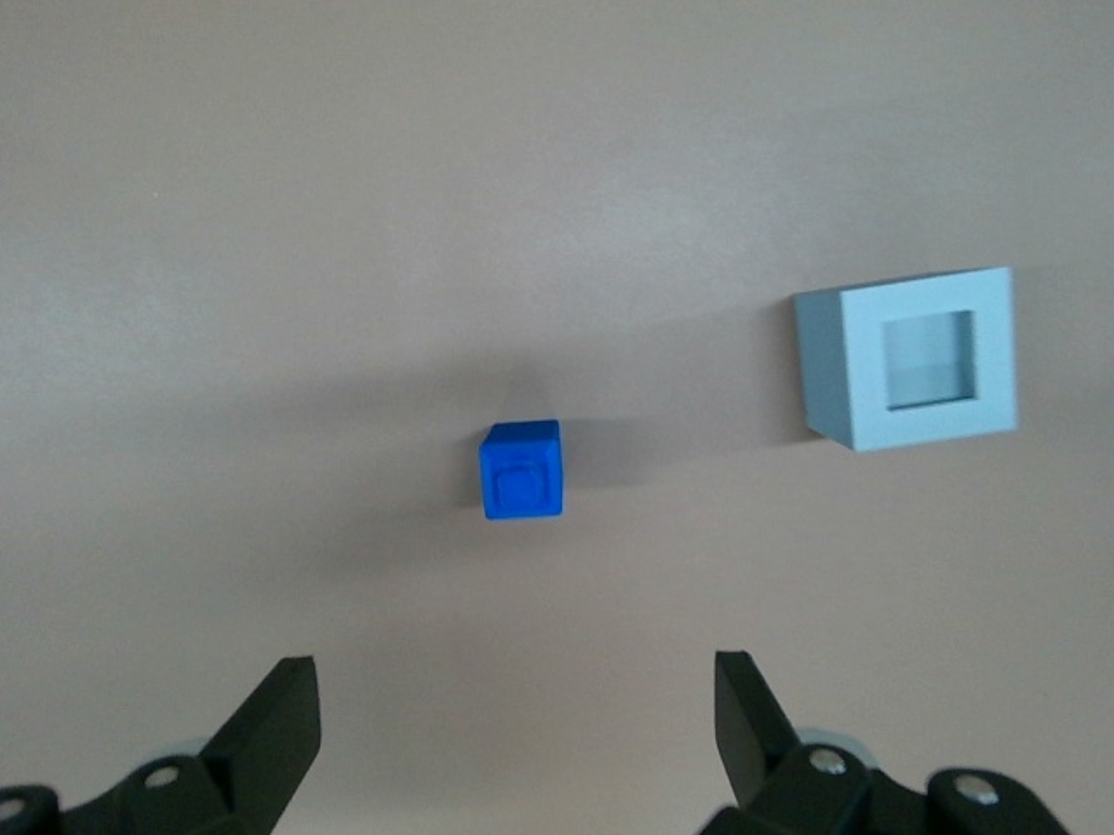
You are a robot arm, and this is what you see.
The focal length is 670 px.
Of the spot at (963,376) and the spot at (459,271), the spot at (963,376) is higher.
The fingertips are thirty centimetres off the table.
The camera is forty-five centimetres above the table.
